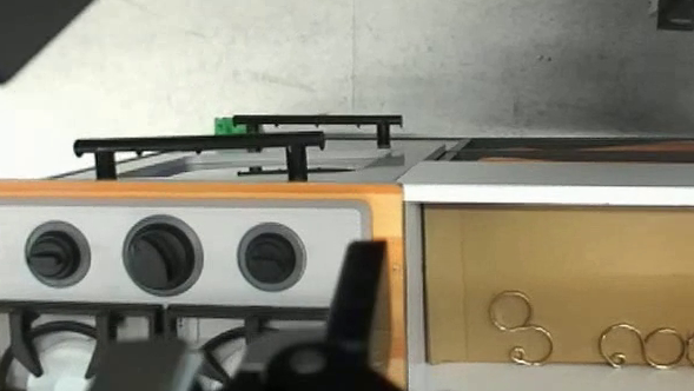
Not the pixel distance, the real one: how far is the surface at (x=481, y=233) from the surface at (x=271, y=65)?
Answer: Best guess: 64.6 cm.
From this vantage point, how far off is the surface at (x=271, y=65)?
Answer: Approximately 127.6 cm.
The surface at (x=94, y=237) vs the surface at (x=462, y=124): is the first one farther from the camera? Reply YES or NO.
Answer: NO
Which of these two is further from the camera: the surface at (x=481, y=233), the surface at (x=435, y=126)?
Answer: The surface at (x=435, y=126).
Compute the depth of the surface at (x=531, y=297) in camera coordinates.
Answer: Roughly 70.6 cm from the viewpoint.
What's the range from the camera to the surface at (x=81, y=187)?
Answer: Somewhere near 69.4 cm.
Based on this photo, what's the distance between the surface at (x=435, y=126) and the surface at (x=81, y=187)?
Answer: Looks like 63.5 cm.
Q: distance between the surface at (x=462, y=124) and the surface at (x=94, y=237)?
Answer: It's about 66.2 cm.
